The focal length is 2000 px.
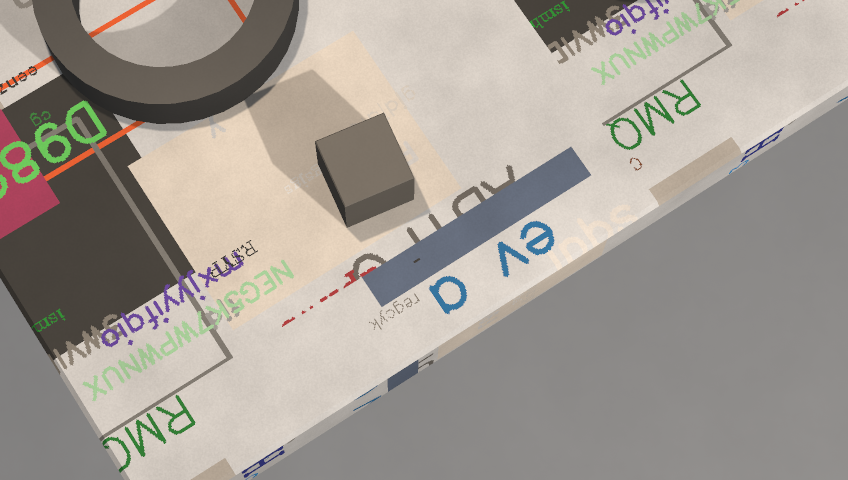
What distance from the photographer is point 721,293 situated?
170.9 cm

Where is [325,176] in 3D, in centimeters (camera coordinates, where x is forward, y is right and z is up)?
(80.5, -4.0, 2.6)

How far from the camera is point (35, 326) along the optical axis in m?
0.80

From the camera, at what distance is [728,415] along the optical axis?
1.68 metres

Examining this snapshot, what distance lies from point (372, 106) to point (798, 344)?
950mm

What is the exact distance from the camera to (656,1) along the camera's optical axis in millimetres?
836

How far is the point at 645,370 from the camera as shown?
1.69 meters

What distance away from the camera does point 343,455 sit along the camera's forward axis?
5.473ft

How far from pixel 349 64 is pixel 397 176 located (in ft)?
0.22

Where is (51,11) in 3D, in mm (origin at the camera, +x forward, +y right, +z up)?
(807, -150, 92)

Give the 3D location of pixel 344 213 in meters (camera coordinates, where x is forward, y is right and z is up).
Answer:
(0.791, -0.031, 0.010)

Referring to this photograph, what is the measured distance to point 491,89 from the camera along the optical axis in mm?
825

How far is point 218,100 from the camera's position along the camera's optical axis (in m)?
0.81

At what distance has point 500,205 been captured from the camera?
81.1 cm

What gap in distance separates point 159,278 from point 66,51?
99 mm

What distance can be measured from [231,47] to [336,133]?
0.190ft

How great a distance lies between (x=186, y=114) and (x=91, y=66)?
0.04 meters
